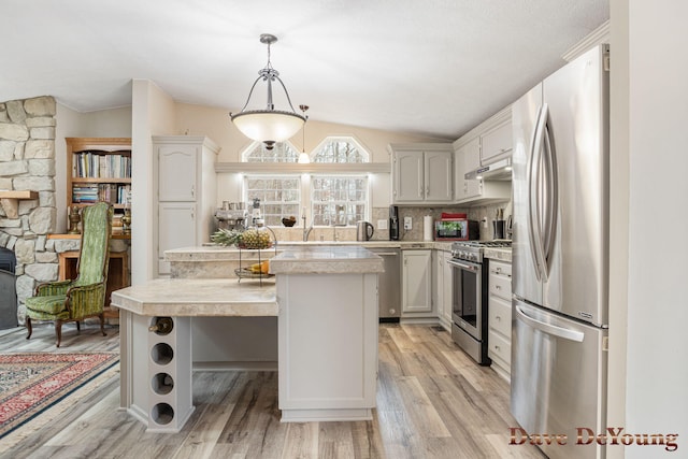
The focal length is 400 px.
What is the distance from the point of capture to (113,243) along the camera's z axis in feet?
15.9

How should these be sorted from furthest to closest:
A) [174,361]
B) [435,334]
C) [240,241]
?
[435,334] → [240,241] → [174,361]

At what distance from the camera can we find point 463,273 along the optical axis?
3.73 m

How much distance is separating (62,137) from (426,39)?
4.45 m

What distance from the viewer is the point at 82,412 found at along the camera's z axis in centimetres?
246

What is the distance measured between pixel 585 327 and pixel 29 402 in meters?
3.23

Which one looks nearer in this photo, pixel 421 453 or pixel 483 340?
pixel 421 453

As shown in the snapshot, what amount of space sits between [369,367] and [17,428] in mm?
1995

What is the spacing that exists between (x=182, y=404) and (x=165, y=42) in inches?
118

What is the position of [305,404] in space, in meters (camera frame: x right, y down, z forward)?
(-0.21, 0.98, 2.26)

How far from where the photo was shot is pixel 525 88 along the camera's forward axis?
3490 millimetres

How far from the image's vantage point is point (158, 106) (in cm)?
482

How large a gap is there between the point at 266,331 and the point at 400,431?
4.22ft

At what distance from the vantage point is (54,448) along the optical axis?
6.69 ft

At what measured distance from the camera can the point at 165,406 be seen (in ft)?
7.70

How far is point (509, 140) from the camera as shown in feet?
11.5

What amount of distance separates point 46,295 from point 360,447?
3845 millimetres

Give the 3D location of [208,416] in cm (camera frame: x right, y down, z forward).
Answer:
(-80, 110, 238)

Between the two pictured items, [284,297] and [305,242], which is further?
[305,242]

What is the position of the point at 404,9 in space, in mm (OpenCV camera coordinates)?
(381, -1383, 2529)

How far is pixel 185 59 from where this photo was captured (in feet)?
12.8

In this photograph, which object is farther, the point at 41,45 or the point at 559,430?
the point at 41,45

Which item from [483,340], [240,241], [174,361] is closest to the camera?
[174,361]
